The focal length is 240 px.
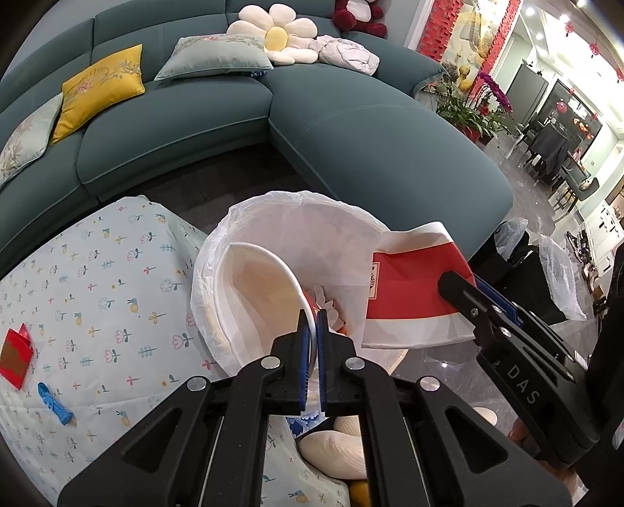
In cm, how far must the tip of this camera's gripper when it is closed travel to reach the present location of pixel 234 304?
12.0

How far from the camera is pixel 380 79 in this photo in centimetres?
100.5

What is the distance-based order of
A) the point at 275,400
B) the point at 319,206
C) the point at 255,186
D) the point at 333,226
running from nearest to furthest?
the point at 275,400 < the point at 319,206 < the point at 333,226 < the point at 255,186

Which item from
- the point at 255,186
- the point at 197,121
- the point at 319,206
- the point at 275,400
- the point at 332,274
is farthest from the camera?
the point at 255,186

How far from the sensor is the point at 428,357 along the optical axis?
2.261 ft

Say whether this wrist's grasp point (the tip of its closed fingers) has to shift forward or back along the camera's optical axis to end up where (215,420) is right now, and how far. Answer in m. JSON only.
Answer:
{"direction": "back", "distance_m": 0.070}

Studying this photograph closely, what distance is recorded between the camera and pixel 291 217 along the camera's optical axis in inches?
12.52

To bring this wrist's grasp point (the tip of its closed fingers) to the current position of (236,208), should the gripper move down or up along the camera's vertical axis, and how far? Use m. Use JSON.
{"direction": "up", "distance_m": 0.087}

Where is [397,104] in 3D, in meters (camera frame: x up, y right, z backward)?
(0.546, 0.313, -0.721)

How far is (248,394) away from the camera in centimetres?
6.2

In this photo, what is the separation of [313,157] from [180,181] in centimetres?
62.2

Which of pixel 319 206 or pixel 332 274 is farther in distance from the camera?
pixel 332 274

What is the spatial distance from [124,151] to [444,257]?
78.1cm

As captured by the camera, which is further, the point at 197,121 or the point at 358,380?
the point at 197,121

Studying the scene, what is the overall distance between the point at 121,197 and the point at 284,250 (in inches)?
28.39

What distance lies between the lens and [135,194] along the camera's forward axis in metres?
0.73

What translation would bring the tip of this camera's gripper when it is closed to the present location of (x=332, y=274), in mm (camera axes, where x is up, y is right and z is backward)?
(-2, 35, -279)

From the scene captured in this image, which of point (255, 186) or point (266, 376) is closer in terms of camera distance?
point (266, 376)

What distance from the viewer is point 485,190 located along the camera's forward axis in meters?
0.57

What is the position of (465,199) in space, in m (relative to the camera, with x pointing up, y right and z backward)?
(0.135, 0.385, -0.509)

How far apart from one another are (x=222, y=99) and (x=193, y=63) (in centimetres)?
21.0

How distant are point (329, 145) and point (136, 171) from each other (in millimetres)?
584

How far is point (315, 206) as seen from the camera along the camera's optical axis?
0.31 metres

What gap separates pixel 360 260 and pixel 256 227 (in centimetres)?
16.0

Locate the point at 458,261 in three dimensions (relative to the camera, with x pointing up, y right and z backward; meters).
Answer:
(-0.005, 0.095, -0.137)

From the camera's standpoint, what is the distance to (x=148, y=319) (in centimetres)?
21.0

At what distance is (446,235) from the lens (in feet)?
0.47
